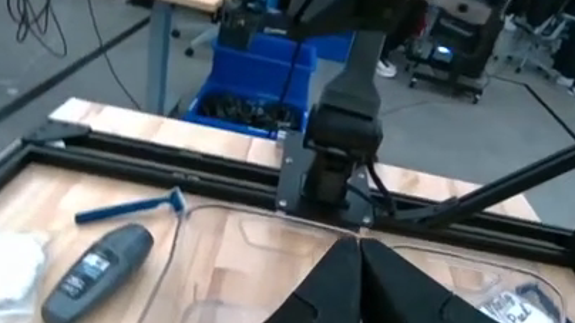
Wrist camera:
How much distance separates the camera from the surface at 123,235? Answer: 0.444 meters, roughly.
Compute the depth of the surface at 214,168 in camera coordinates. Answer: 0.626 meters from the camera.
The surface at 188,63 is how far from the camera? Answer: Approximately 3.211 meters.
Along the viewing direction, how far away is the surface at 229,189? Answer: 0.586 meters, roughly.
